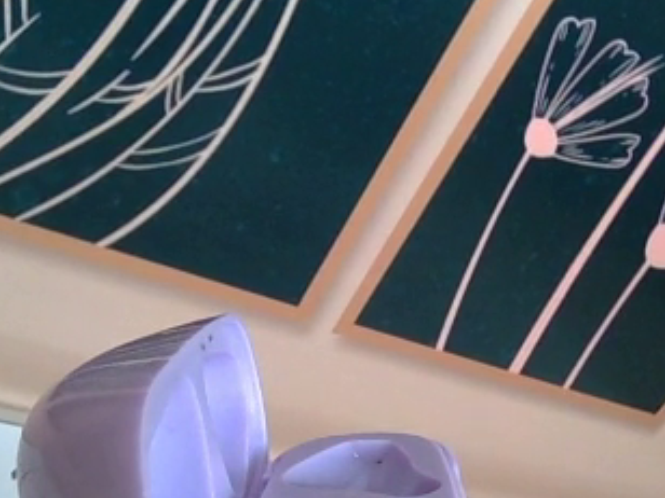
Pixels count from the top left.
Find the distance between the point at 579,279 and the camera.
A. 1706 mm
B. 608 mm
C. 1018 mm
B.
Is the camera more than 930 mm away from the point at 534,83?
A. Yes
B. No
B.
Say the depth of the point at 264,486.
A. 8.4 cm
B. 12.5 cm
A.
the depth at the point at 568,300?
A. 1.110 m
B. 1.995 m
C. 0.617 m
C.
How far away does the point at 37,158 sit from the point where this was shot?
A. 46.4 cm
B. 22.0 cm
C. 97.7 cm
A.
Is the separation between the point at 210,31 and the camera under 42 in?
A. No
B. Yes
B.
